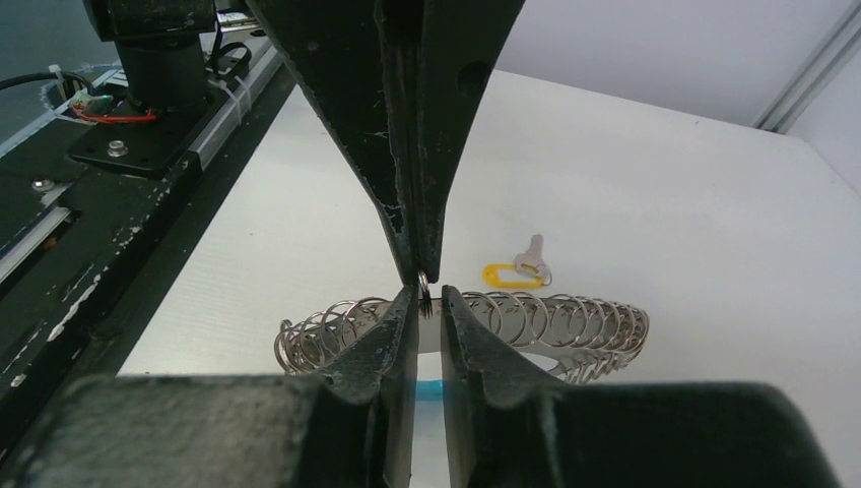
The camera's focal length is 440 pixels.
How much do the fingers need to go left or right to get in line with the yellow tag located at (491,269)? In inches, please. Roughly 1.9 in to the right.
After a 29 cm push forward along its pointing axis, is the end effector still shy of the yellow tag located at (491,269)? no
